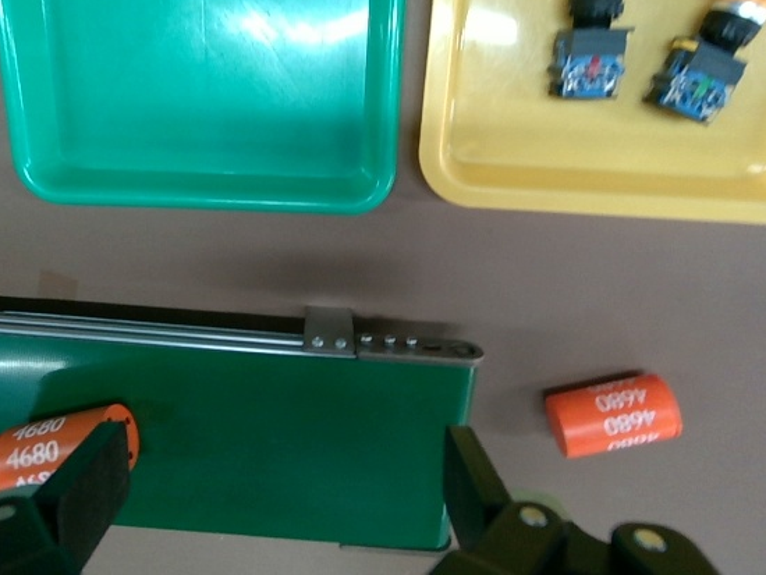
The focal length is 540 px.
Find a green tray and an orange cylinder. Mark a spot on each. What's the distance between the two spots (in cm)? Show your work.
Green tray: pixel (201, 56), depth ≈ 35.3 cm
Orange cylinder: pixel (624, 414), depth ≈ 38.5 cm
Gap in the image plane ≈ 38.6 cm
Depth gap = 38.5 - 35.3 = 3.2 cm
Straight-line distance = √(gap in the image plane² + depth gap²) = √(38.6² + 3.2²) = 38.7 cm
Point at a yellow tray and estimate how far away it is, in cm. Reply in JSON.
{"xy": [504, 144], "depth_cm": 36.3}
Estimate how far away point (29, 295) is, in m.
0.41
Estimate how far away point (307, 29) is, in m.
0.34
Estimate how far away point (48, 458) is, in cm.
33.6
